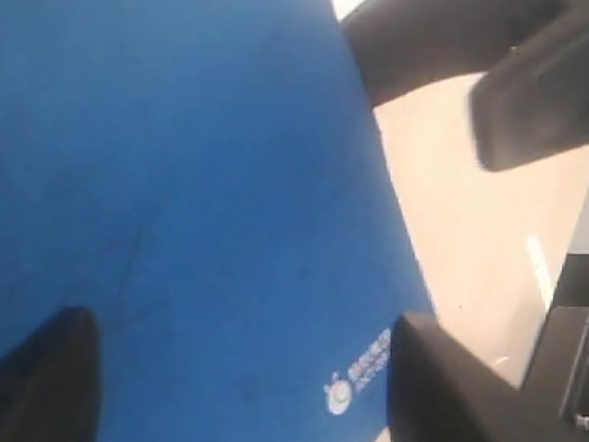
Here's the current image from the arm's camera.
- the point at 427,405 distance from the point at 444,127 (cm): 26.9
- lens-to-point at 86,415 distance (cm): 11.0
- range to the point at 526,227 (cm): 44.4
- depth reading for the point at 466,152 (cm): 38.0
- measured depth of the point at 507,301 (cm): 41.3
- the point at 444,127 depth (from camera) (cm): 36.0
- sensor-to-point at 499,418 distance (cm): 8.9
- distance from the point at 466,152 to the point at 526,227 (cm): 9.0
